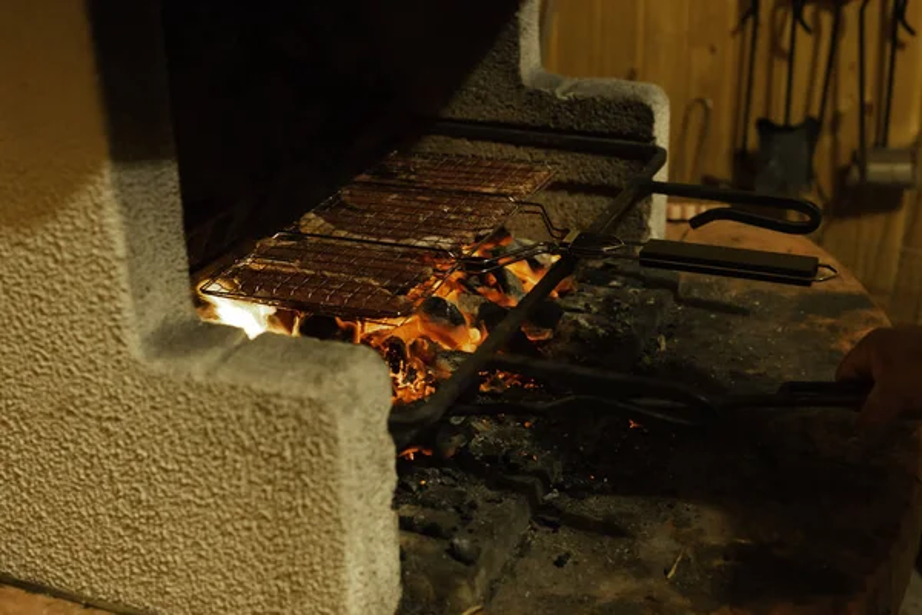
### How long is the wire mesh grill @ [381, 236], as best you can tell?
1.4 feet

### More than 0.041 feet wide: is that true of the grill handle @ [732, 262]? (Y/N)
Y

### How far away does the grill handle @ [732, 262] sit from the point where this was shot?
6.1 feet

